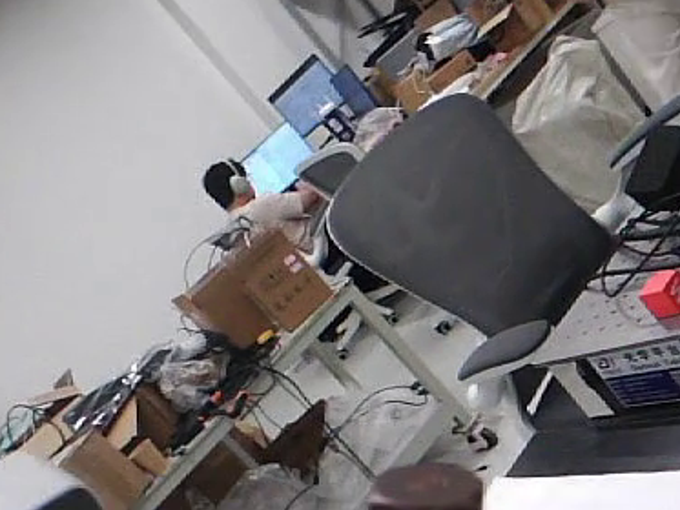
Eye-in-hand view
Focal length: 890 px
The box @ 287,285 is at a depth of 251 cm.
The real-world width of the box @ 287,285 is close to 21 cm.
